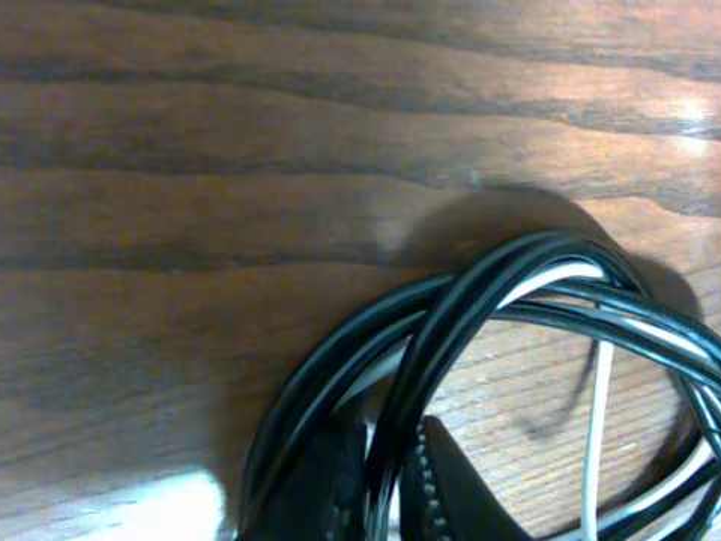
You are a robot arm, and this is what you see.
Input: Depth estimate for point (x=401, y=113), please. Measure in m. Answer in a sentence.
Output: From where the picture was taken, point (x=401, y=113) is about 0.078 metres away.
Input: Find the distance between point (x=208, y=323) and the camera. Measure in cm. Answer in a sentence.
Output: The camera sees point (x=208, y=323) at a depth of 7.9 centimetres.
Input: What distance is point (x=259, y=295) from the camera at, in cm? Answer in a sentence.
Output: In this image, the depth of point (x=259, y=295) is roughly 8.0 centimetres.
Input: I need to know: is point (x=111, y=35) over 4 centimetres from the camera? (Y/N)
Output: Y
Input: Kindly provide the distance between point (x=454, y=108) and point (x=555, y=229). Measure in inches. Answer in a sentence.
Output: The straight-line distance between point (x=454, y=108) and point (x=555, y=229) is 1.3 inches.
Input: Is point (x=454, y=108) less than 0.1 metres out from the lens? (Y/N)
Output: Y
